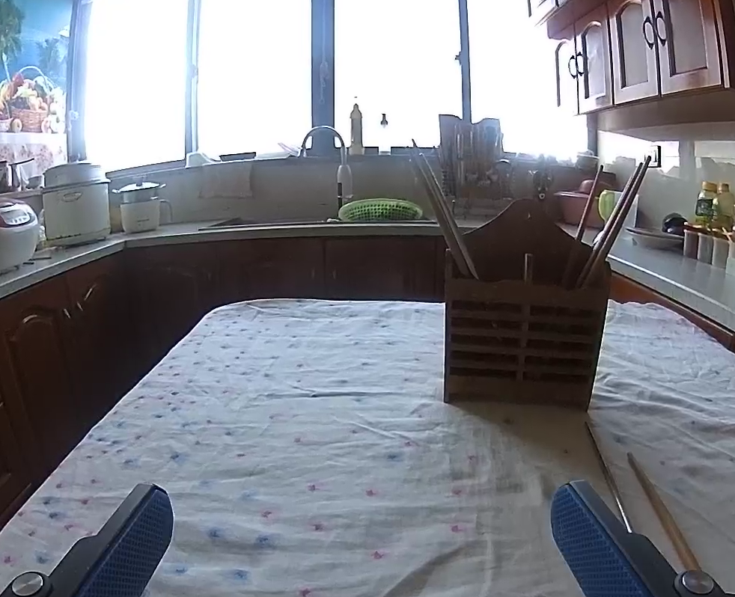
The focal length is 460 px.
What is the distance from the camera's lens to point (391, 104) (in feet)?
6.811

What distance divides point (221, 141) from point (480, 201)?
1.296m

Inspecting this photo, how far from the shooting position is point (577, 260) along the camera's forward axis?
41.5 centimetres

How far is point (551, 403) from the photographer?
423mm

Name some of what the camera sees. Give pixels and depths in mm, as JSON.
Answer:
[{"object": "wooden utensil holder", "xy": [525, 325], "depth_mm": 422}]

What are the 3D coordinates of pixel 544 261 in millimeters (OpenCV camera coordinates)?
(169, -38, 426)

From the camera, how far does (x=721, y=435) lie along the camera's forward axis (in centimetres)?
32.5

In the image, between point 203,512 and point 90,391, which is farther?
point 90,391

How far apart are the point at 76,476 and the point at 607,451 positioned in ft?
1.474

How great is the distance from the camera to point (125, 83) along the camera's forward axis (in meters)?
2.121

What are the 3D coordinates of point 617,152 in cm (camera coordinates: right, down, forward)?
(116.7, -71.3, 190.8)

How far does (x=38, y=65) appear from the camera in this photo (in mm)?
1558

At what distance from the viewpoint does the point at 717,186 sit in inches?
51.06

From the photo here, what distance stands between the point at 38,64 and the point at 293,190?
1413mm

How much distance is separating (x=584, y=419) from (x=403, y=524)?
21.1cm

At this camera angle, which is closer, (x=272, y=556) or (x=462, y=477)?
(x=272, y=556)

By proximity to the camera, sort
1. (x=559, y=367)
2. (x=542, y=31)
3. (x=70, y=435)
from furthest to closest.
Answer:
(x=542, y=31) → (x=70, y=435) → (x=559, y=367)

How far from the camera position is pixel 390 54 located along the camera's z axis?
79.63 inches
